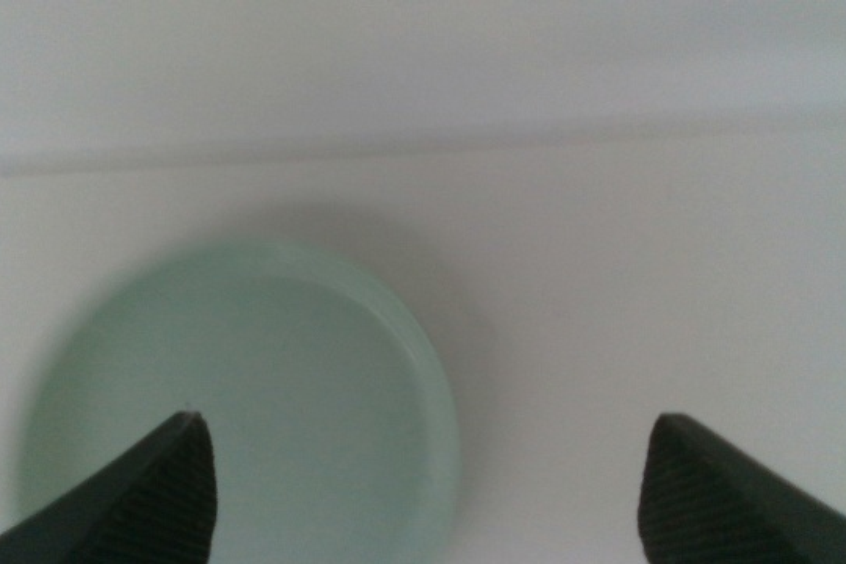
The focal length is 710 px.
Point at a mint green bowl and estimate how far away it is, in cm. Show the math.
Position in the image: (259, 336)
Opposite edges: (35, 402), (451, 402)
Size in the image = 451 - 35 = 416 px
Actual size ≈ 18.3 cm
Depth = focal length × actual size / size in the image = 710 × 18.3 / 416 = 31.2 cm
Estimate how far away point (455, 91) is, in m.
0.307
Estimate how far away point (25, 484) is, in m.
0.308
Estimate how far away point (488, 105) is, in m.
0.313
